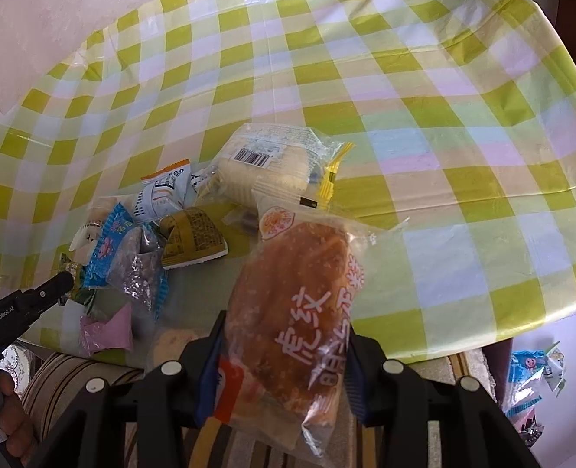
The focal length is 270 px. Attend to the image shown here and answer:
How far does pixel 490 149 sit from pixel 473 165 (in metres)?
0.040

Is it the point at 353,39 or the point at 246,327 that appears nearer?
the point at 246,327

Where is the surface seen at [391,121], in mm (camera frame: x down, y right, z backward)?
(-113, 103, -237)

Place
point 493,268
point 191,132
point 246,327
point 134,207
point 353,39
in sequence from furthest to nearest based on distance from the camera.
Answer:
point 353,39 → point 191,132 → point 134,207 → point 493,268 → point 246,327

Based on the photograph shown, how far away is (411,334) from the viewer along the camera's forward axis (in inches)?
5.79

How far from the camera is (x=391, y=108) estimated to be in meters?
0.247

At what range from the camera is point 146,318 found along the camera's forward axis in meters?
0.187

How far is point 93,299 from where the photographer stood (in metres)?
0.190

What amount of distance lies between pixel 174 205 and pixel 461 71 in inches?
14.95

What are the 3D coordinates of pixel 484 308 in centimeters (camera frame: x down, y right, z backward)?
(4.8, 13.6, -14.1)

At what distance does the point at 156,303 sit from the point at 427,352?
7.49 inches

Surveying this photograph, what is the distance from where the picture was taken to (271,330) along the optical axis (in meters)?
0.089

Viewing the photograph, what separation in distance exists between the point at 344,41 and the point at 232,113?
0.216 meters

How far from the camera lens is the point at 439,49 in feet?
0.872

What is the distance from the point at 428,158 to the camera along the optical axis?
208mm

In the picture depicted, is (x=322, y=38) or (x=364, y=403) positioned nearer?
(x=364, y=403)

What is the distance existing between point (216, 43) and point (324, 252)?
47.0 cm

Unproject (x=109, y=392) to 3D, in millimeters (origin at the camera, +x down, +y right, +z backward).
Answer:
(48, -55, -58)

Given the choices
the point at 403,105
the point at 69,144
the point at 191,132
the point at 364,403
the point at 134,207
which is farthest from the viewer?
the point at 69,144

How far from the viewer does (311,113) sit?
0.859 feet

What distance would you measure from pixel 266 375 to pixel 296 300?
2.9 cm

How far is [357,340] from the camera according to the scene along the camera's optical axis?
0.304 feet

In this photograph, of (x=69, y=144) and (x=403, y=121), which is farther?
(x=69, y=144)
